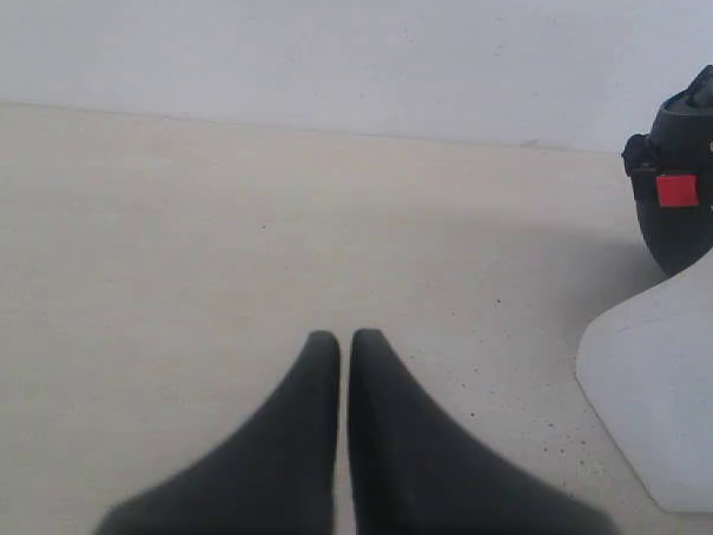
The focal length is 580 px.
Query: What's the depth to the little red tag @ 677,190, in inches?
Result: 15.1 inches
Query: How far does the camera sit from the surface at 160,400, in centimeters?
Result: 33.6 centimeters
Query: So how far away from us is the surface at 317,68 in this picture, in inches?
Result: 24.9 inches
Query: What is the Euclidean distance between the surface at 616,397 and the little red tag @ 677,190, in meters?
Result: 0.142 meters
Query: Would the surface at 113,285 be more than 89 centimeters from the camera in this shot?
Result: no
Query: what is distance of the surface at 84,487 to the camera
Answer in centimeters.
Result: 28.9 centimeters
